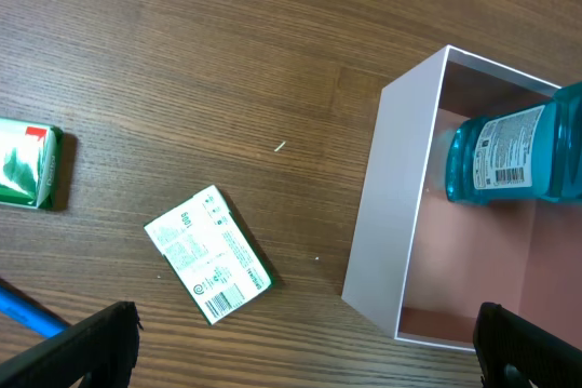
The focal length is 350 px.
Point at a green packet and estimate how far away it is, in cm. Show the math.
Position in the image: (11, 147)
Edge pixels: (3, 202), (13, 120)
Size in the image = sqrt((13 - 3)**2 + (202 - 120)**2) = 83 px
True size ~ 5.2 cm
Distance from the camera = focal length * true size / size in the image = 350 * 5.2 / 83 = 21.9 cm
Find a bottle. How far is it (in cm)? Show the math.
Position in the image: (549, 151)
Edge pixels: (548, 100), (549, 200)
Size in the image = sqrt((549 - 548)**2 + (200 - 100)**2) = 100 px
True size ~ 6.7 cm
Distance from the camera = focal length * true size / size in the image = 350 * 6.7 / 100 = 23.4 cm
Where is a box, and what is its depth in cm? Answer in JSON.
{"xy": [537, 257], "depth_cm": 33.9}
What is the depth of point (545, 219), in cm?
33.9
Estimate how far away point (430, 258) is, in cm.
32.1
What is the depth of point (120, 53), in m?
0.263
